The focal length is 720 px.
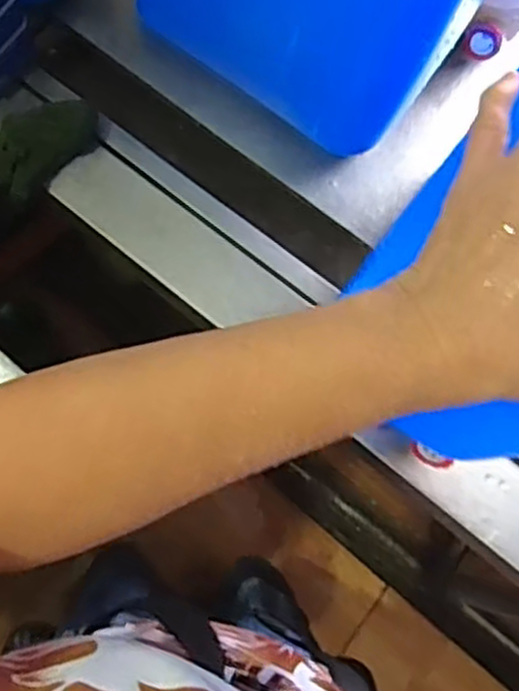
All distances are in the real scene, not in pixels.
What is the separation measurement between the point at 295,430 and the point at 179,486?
0.161ft

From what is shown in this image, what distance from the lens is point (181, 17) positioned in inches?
28.62

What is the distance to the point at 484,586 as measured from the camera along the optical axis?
4.786 feet

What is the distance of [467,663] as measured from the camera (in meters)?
1.361

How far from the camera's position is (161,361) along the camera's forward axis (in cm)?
28.5

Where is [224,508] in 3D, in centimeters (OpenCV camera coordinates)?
(-7.2, 27.9, 136.3)

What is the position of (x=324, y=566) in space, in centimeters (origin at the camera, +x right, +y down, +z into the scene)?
(10.4, 37.8, 140.2)

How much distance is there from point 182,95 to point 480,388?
2.005ft

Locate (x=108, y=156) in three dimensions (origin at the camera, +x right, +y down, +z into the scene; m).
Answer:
(-0.168, -0.210, 0.767)

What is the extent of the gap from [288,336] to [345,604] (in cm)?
120.1

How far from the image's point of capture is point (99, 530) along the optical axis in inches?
11.16

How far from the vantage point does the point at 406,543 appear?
1.440 metres

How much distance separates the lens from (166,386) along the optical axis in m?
0.279

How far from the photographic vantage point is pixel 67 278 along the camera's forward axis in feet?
4.111

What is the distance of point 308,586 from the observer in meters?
1.406
